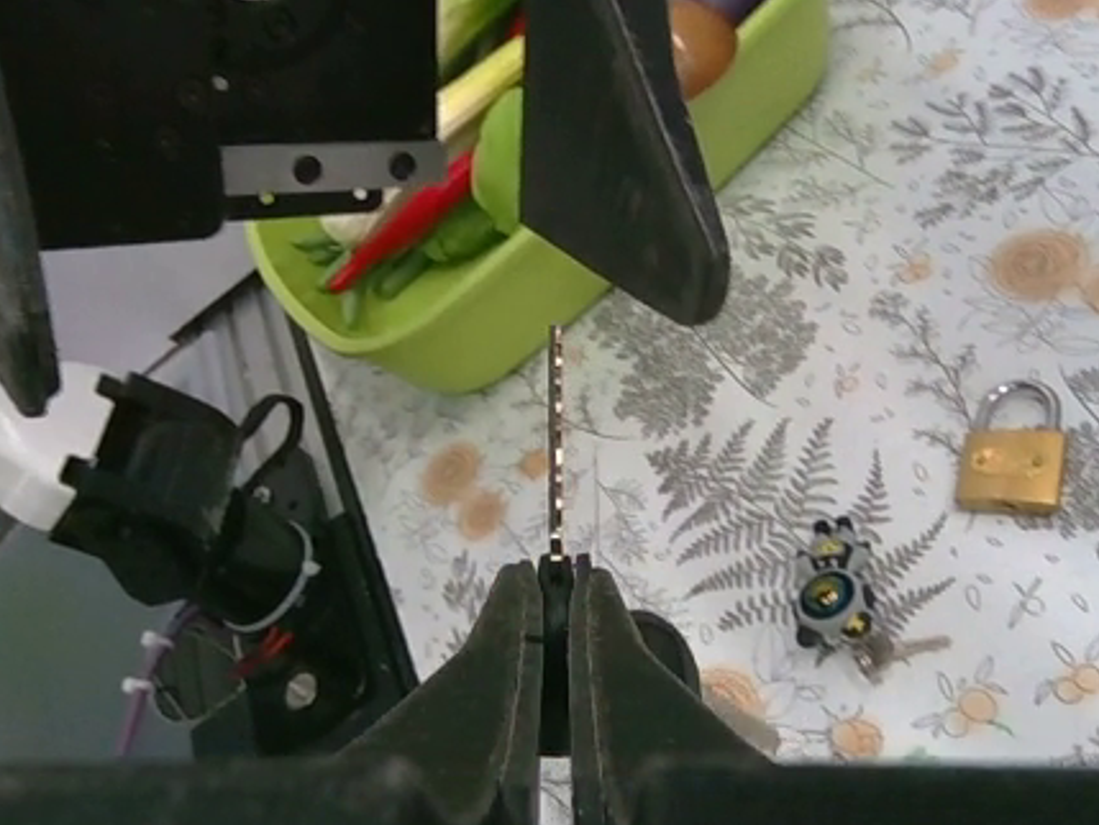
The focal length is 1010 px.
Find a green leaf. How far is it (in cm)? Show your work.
Pixel: (495, 180)
Endpoints: (494, 226), (499, 100)
Span in the image = sqrt((499 - 494)**2 + (226 - 100)**2) = 126 px
Physical span ~ 6.4 cm
Depth = focal length * physical span / span in the image = 1010 * 6.4 / 126 = 51.3 cm
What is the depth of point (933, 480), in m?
0.401
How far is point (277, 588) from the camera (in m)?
0.521
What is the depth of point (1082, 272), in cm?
41.8
